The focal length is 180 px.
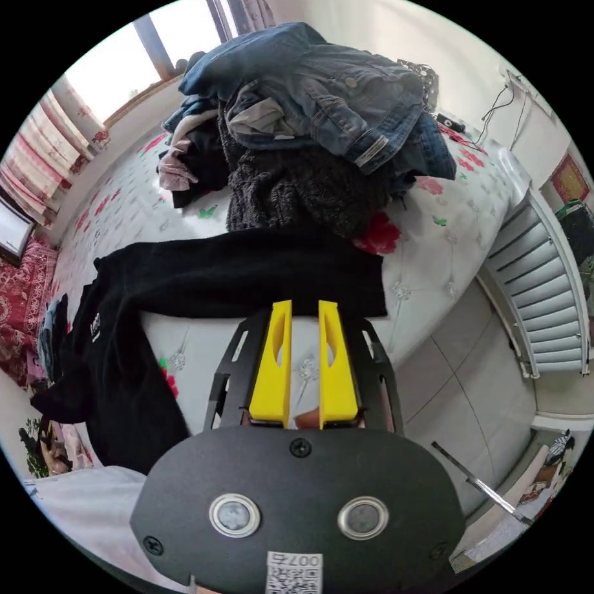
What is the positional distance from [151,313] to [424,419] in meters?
1.46

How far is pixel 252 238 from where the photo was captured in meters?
0.32

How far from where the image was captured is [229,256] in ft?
1.09

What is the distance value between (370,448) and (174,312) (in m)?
0.40

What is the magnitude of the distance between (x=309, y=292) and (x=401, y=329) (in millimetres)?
172

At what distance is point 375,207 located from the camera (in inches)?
11.55

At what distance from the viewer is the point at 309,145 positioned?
259mm

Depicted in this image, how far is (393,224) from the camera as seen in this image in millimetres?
341

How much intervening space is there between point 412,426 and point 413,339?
1.07 m

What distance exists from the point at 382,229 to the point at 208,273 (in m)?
0.36

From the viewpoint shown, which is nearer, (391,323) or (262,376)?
(262,376)

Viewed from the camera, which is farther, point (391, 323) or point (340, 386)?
point (391, 323)

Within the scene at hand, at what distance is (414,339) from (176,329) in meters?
0.46

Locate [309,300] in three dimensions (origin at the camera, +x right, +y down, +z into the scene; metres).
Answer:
(0.022, 0.006, 0.301)

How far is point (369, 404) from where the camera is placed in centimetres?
5.9

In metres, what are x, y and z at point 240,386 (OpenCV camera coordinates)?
(-0.023, 0.037, 0.066)

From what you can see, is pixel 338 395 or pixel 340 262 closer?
pixel 338 395

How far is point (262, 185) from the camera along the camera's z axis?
0.31 m

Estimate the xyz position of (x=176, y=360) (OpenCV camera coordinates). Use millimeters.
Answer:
(-245, 127, 305)

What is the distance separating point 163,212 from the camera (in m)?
0.45

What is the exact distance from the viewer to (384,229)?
0.34 m
